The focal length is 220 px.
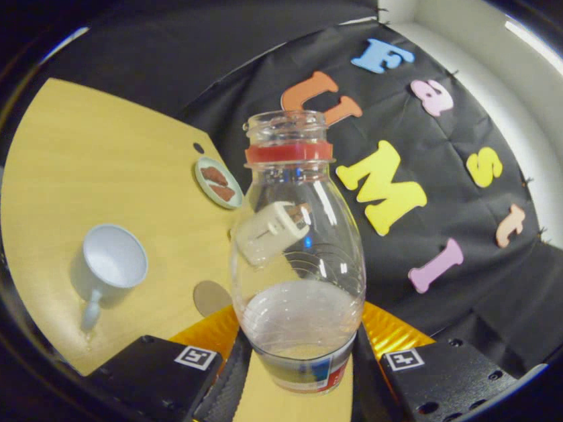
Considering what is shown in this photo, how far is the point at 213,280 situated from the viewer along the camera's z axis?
41.4 cm

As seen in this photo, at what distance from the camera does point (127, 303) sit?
0.227 metres

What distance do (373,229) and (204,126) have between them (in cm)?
94.9

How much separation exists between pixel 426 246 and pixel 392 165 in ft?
1.371

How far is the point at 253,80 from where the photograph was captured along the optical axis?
91.2 centimetres

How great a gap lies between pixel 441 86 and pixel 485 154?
49.1 cm

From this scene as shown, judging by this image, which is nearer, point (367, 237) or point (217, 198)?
point (217, 198)

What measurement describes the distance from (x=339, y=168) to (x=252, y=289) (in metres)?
0.826

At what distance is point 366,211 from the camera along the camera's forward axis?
0.818 metres

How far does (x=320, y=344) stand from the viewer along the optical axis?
0.085 m

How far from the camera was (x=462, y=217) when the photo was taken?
2.431ft

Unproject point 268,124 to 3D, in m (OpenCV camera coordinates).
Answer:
(-0.006, -0.039, 0.081)

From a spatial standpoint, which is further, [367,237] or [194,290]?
[367,237]

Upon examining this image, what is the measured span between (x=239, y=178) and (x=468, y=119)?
1.234 metres

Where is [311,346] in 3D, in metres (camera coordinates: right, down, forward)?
(0.013, 0.073, 0.085)

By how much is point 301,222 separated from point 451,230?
991 millimetres

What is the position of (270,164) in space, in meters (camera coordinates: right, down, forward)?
(-0.004, -0.020, 0.083)

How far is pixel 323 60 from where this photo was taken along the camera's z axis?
88.1 centimetres

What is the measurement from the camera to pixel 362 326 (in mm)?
97

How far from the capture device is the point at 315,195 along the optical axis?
0.085m

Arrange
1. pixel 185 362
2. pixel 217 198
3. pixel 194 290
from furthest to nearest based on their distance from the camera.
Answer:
pixel 217 198
pixel 194 290
pixel 185 362

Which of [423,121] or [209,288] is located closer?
[209,288]

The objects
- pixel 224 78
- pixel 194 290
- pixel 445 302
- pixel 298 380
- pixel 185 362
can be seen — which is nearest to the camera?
pixel 185 362
